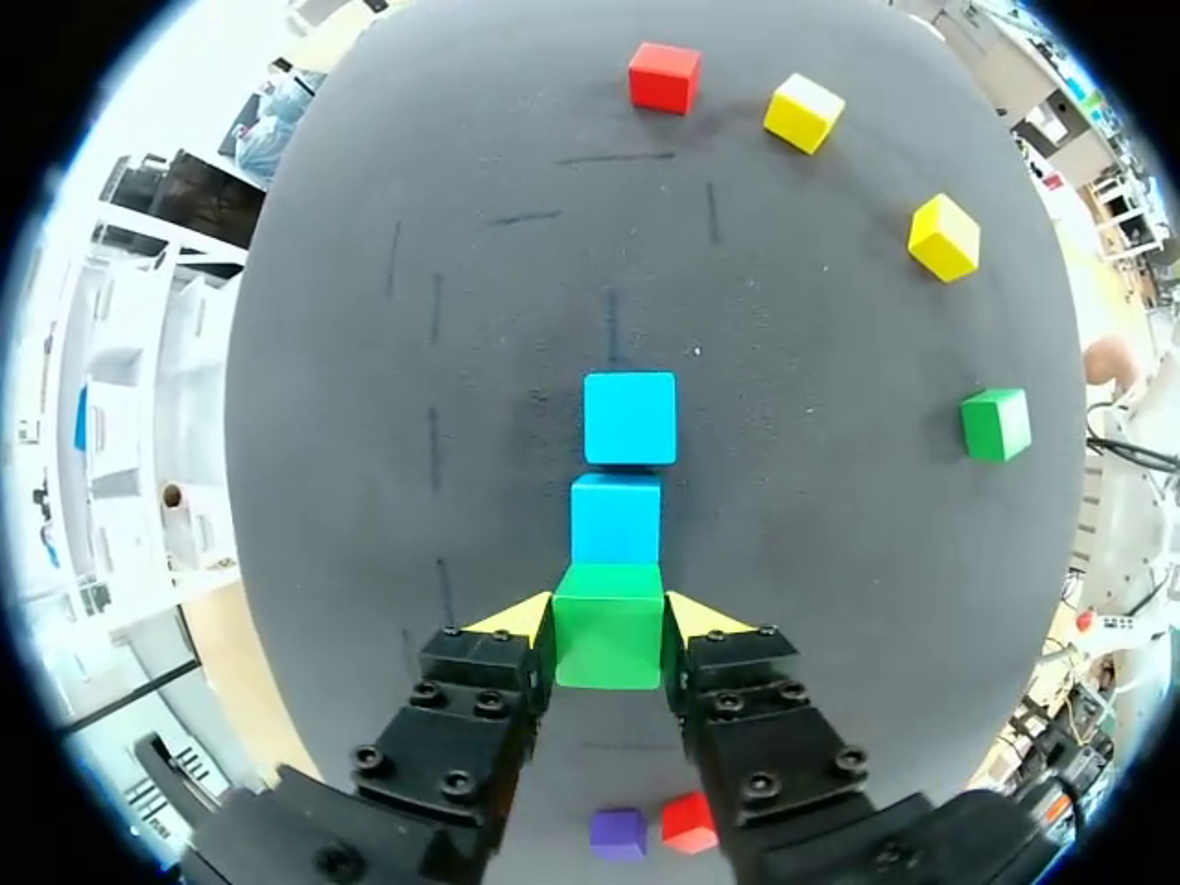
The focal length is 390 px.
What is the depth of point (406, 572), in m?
0.17
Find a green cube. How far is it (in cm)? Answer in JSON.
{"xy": [609, 607], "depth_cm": 9.8}
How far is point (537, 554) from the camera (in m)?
0.17
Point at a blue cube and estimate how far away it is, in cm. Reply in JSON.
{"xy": [629, 404], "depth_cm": 12.7}
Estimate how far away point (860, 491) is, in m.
0.15
